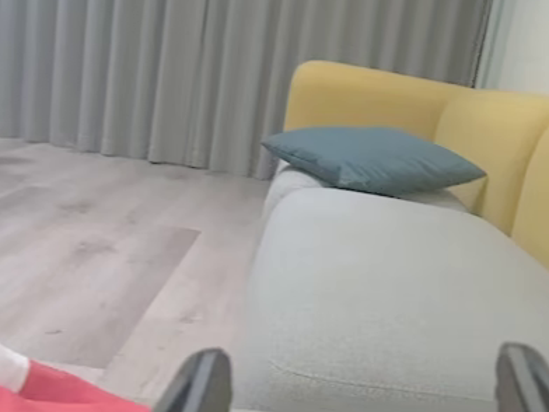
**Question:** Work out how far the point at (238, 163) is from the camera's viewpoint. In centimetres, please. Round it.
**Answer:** 392 cm

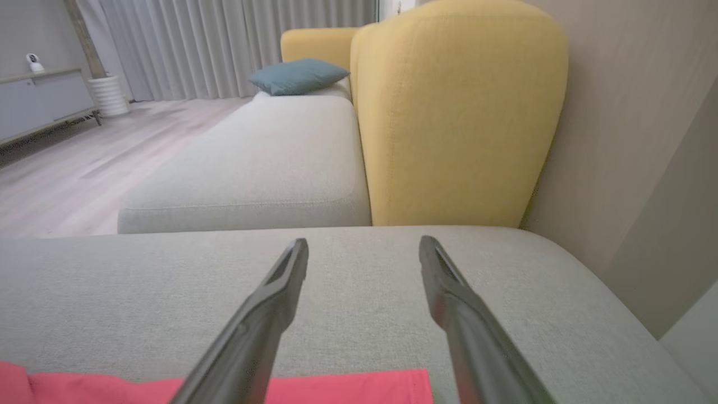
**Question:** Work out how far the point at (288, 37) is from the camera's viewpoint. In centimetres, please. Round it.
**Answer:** 243 cm

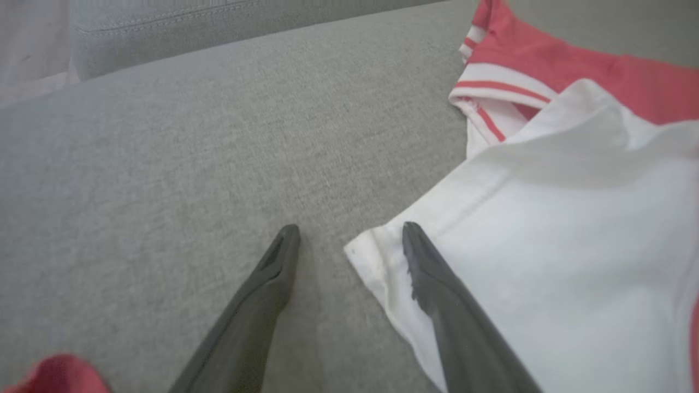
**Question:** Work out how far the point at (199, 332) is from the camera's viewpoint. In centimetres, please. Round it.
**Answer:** 9 cm

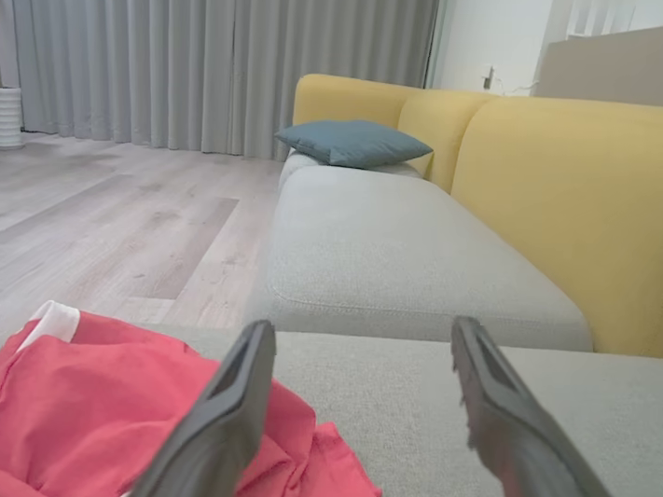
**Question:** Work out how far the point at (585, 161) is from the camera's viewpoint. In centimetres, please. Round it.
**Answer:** 88 cm

